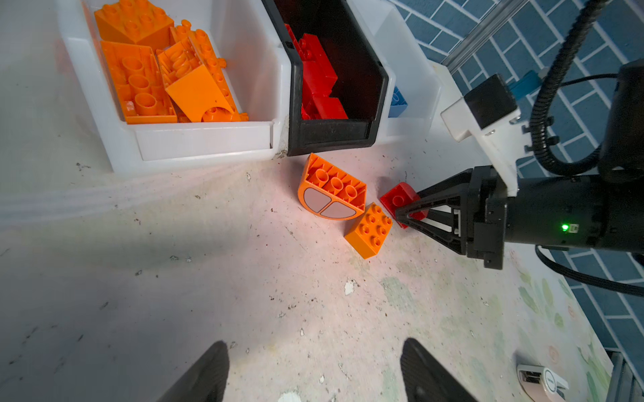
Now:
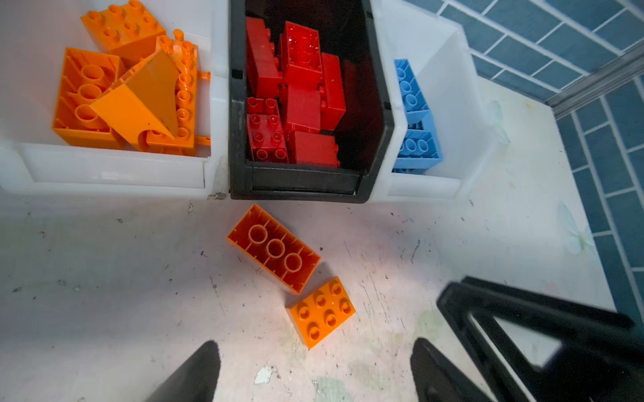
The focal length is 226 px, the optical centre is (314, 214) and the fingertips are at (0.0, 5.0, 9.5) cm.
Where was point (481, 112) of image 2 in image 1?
[425, 64]
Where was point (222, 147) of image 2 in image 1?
[286, 107]
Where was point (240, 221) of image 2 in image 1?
[308, 167]
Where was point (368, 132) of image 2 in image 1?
[366, 88]
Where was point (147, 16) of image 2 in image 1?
[153, 8]
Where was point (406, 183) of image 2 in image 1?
[395, 125]
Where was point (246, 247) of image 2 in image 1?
[319, 186]
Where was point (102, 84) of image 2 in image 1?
[145, 73]
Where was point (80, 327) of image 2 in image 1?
[206, 289]
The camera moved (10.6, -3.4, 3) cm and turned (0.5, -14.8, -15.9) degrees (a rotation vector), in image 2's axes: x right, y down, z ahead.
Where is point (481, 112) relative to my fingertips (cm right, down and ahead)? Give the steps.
Same point in image 1: (425, 64)
Lens distortion: small
Without the rotation = (425, 64) rotated by (-0.5, 14.8, 15.9) degrees = (557, 87)
Disparity in x = 557 - 481 = 76 px
Pixels from centre = 557 - 314 = 243 px
Depth = (focal length * move right - pixels from centre * move ahead) / disparity = (226 * 10.6 - 243 * 3) / 76 = (2395.6 - 729) / 76 = 1666.6 / 76 = 21.9 cm
Right of the camera: about 16.2 cm
Down from the camera: about -9.4 cm
From the fingertips = (right, down, depth) - fingertips = (16.2, -9.4, 21.9) - (0.0, 5.0, 9.5) = (16.2, -14.4, 12.4) cm
Between the fingers? no
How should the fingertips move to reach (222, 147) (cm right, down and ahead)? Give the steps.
Same point in image 1: (286, 107)
Lens distortion: small
Without the rotation = (286, 107) rotated by (-0.5, 14.8, 15.9) degrees = (375, 112)
Disparity in x = 375 - 222 = 153 px
Pixels from centre = 375 - 314 = 61 px
Depth = (focal length * move right - pixels from centre * move ahead) / disparity = (226 * 10.6 - 61 * 3) / 153 = (2395.6 - 183) / 153 = 2212.6 / 153 = 14.5 cm
Right of the camera: about -6.0 cm
Down from the camera: about -4.1 cm
From the fingertips = (right, down, depth) - fingertips = (-6.0, -4.1, 14.5) - (0.0, 5.0, 9.5) = (-6.0, -9.1, 5.0) cm
Between the fingers? no
